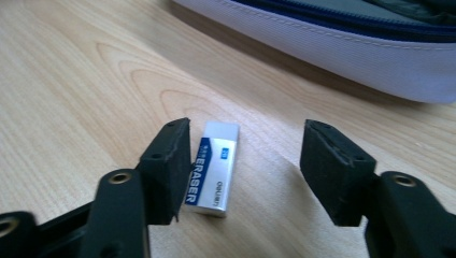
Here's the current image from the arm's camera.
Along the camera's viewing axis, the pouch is 9.4 cm out.
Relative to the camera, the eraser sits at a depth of 9.8 cm.
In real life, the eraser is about 4.3 cm long.
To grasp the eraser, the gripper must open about 1.7 cm.
